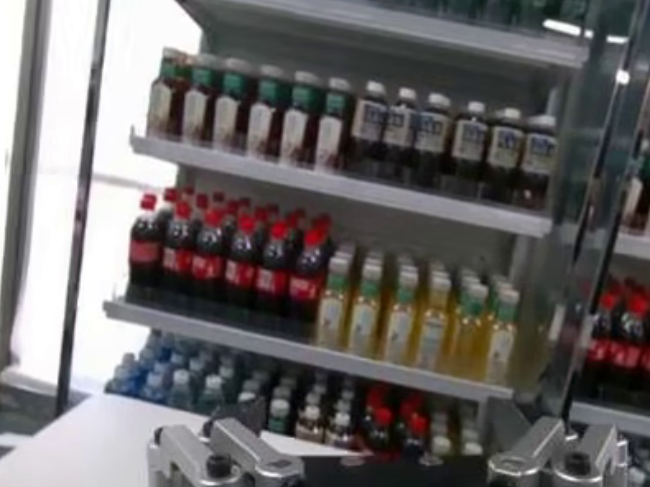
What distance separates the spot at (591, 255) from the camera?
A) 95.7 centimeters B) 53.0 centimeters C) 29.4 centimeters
A
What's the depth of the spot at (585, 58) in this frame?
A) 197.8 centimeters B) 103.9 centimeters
B
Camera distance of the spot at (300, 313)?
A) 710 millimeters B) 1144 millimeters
B
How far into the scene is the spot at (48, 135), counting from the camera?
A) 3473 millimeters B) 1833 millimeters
B
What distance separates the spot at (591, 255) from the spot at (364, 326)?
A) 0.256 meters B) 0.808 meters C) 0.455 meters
C
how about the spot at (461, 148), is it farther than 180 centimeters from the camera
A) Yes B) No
B
